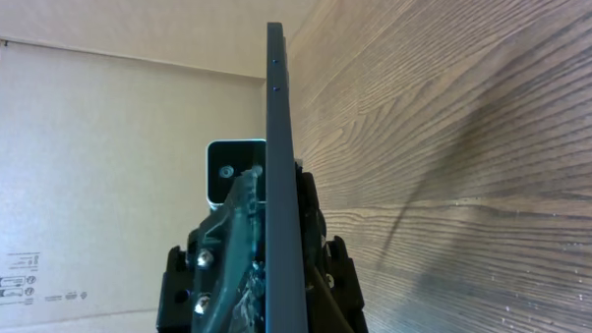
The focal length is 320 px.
Input: The surface at (4, 52) is how far from the camera? A rough figure will do.
Output: 768 mm
Input: what is distance of the phone @ (277, 137) to the camera
A rough figure will do.
Output: 104 mm
Input: Give the 3D distance separating the surface at (538, 246) and the phone @ (277, 137). A rough figure will do.
Output: 222 mm
Input: Does the surface at (553, 22) sit beyond the 90 mm mark from the camera? Yes or no?
Output: yes
Input: How far away does the surface at (519, 210) sit from the point where this was shot? A rough figure will do.
Output: 234 mm
Input: From the viewpoint of this shot, is the surface at (538, 246) under 90 mm away? Yes or no?
Output: no
Input: Please verify whether the lens is less than 600 mm from the surface at (106, 145). Yes or no?
Output: no
Input: Could you estimate how far the surface at (155, 184) is from the camera? A rough figure will do.
Output: 851 mm
